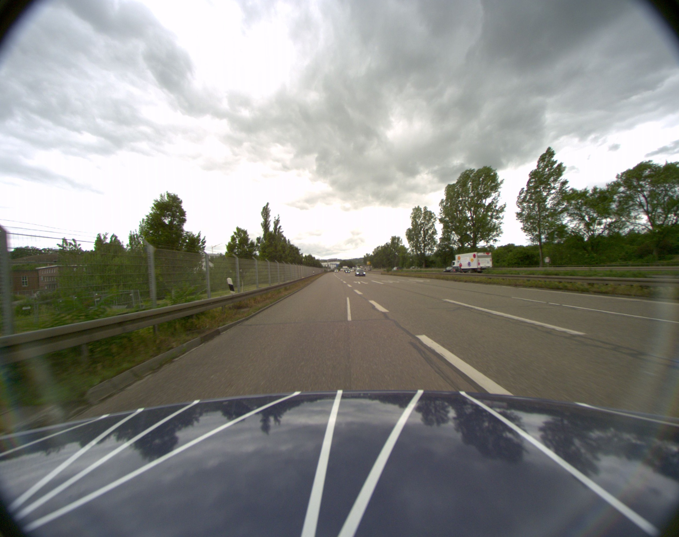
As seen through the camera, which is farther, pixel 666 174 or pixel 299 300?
pixel 666 174

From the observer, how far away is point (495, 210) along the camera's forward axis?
5541 cm

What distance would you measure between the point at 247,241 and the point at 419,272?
948 inches

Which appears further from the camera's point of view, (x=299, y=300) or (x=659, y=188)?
(x=659, y=188)

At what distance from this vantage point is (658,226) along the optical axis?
25721 mm

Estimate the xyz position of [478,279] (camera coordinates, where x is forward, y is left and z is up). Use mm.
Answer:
(19875, -11501, -657)

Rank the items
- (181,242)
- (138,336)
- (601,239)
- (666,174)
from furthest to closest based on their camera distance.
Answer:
(601,239) → (666,174) → (181,242) → (138,336)

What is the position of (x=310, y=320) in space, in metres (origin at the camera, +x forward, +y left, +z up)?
(7.82, 1.00, -1.61)

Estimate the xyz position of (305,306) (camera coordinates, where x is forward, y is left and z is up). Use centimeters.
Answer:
(1073, 161, -159)

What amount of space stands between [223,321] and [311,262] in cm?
6658

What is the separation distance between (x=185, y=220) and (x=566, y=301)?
16.8 meters

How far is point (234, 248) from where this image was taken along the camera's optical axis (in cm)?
1759

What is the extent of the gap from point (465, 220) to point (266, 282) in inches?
2133

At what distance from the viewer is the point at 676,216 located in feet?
90.1

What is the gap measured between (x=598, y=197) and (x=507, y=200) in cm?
2344

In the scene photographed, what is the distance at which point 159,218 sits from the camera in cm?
978

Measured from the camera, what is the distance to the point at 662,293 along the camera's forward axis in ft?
15.8

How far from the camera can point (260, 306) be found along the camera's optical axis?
10.3m

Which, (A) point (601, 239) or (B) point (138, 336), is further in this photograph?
(A) point (601, 239)

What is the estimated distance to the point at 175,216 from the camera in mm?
10362

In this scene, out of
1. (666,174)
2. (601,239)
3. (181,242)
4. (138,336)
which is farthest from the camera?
(601,239)

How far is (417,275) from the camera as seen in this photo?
3292 centimetres

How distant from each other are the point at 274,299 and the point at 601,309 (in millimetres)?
13244
